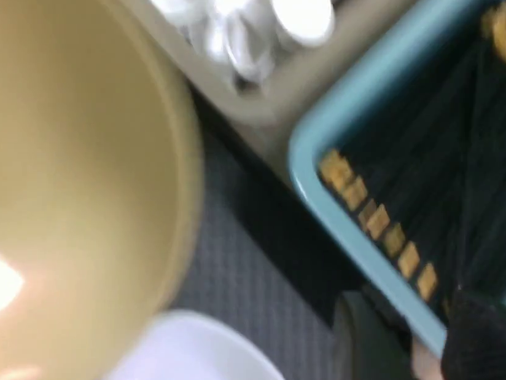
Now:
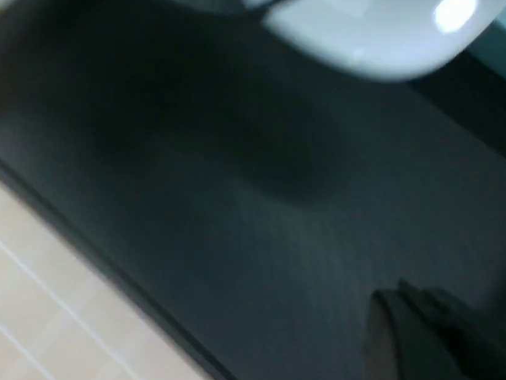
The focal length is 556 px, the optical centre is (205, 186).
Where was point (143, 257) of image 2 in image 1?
out of view
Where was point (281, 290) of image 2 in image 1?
out of view
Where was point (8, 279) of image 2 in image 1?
out of view
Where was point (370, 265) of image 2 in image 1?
out of view
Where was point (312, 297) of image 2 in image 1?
out of view
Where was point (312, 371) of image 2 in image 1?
out of view
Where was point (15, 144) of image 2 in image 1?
out of view
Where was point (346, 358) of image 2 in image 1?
out of view
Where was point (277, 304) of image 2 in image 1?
out of view
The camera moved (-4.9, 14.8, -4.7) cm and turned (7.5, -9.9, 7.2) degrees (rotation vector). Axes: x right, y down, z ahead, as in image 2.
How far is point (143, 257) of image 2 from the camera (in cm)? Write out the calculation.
Same point in image 1: out of view, so can't triangulate
Depth ≈ 40.1 cm
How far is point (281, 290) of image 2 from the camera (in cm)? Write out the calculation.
Same point in image 1: out of view, so can't triangulate
Depth ≈ 39.3 cm
